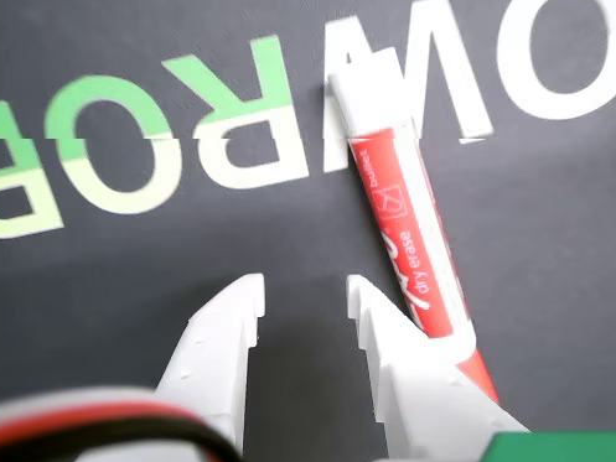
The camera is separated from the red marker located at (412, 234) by 95 mm.
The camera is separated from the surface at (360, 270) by 110 mm.
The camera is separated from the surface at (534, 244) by 104 mm.
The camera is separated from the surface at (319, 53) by 90 mm.
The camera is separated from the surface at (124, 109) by 98 mm.
